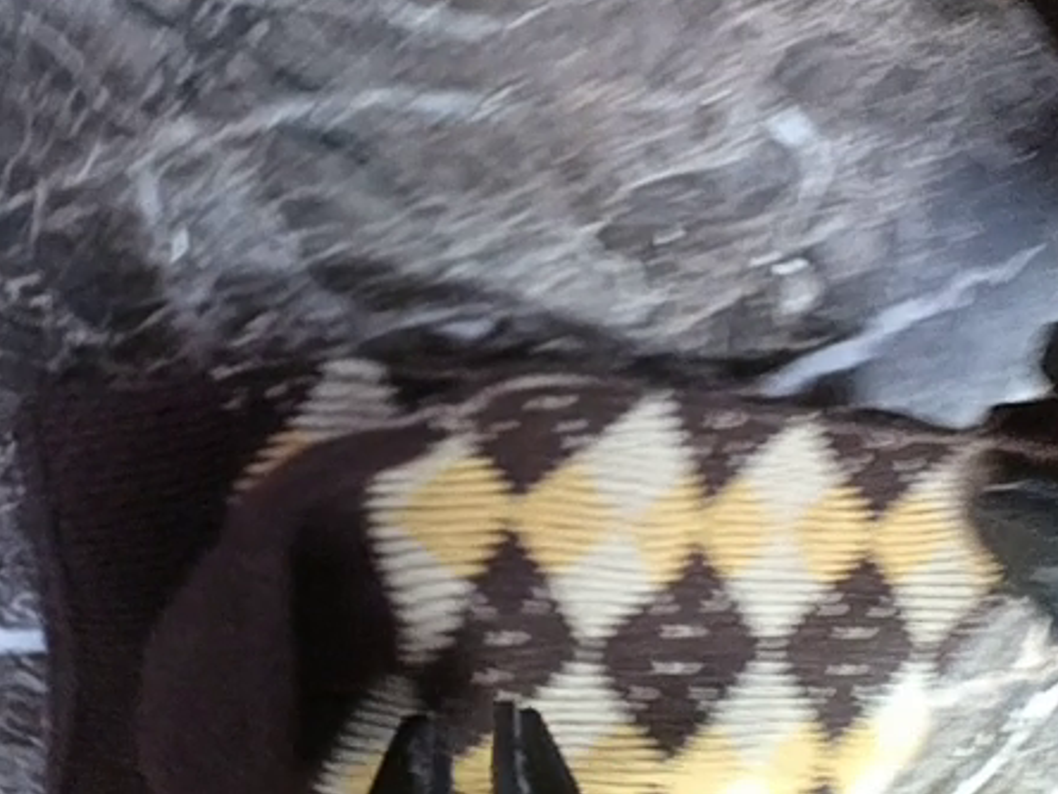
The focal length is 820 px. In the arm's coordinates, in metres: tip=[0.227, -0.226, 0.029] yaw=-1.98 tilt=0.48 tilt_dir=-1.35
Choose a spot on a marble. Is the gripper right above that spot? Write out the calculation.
Marble: at (148, 51)
Going straight down, the gripper lands at: (459, 725)
Offset right in the image: about -0.031 m
Offset up in the image: about 0.085 m
Image right, in the arm's axes = (cos(yaw), sin(yaw)) = (cos(-1.98), sin(-1.98)) = (-0.398, -0.917)
Image up, in the arm's axes = (-sin(yaw), cos(yaw)) = (0.917, -0.398)
Move = offset right * image right + offset up * image up = -0.031 * (-0.398, -0.917) + 0.085 * (0.917, -0.398) = (0.090, -0.005) m
Goal = tip + move = (0.227, -0.226) + (0.090, -0.005) = (0.317, -0.231) m
Length of the move = sqrt(0.090^2 + (-0.005)^2) = 0.090 m
Lined up (within 0.02 m)? 0.090 >= 0.02, so no
